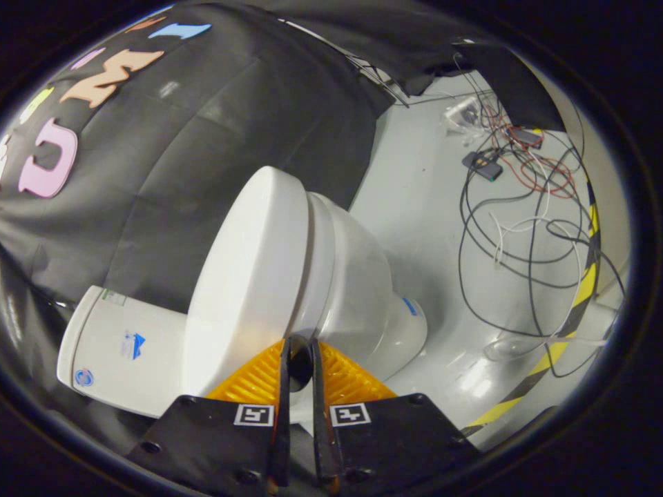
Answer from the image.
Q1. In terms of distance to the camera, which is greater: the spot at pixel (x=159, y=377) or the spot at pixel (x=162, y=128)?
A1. the spot at pixel (x=162, y=128)

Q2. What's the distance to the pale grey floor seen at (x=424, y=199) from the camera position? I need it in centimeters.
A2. 60.1 cm

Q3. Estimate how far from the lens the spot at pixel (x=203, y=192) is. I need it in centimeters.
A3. 57.7 cm

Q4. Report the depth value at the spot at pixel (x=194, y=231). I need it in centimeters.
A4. 60.3 cm

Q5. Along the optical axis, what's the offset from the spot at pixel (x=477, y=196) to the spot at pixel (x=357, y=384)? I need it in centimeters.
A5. -38.5 cm

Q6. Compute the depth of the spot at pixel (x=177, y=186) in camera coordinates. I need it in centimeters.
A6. 52.6 cm

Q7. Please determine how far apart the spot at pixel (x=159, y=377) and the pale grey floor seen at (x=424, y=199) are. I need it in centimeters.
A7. 81.2 cm

